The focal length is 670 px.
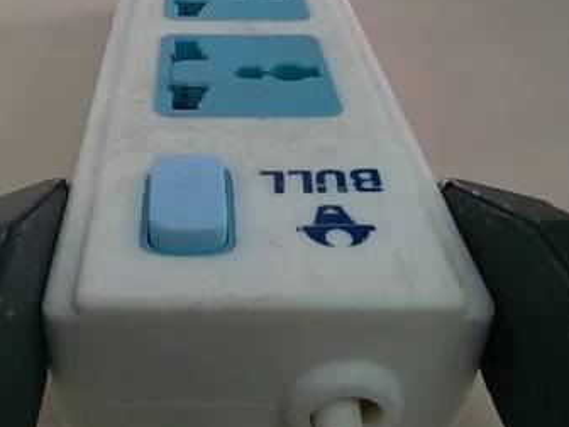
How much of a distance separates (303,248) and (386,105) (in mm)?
42

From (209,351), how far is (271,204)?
2.3 centimetres

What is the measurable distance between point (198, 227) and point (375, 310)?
0.077 feet

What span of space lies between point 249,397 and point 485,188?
43 millimetres

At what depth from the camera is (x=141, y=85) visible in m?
0.119

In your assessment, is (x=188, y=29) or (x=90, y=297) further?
(x=188, y=29)

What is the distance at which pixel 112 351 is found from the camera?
82mm

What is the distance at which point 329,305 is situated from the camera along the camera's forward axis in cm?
8.2

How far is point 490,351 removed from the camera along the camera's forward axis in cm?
8.8

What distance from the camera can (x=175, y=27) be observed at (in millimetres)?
139

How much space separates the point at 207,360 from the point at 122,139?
3.9cm

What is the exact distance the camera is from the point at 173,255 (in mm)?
85

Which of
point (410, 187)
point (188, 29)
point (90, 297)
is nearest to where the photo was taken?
point (90, 297)

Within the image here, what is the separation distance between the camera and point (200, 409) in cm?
9.2

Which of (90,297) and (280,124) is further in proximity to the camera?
(280,124)

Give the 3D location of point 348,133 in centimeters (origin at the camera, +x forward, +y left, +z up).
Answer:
(11.1, -1.0, 1.3)

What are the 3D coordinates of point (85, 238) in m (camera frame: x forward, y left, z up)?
(0.087, 0.026, -0.003)

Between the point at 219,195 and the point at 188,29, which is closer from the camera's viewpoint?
the point at 219,195

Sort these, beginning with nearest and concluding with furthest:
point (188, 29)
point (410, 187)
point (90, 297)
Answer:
point (90, 297)
point (410, 187)
point (188, 29)

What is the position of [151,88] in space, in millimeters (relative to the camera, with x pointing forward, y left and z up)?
(119, 24, 23)

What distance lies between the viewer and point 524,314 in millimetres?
81

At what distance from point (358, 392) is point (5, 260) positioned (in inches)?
1.83

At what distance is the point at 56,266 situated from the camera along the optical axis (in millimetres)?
83
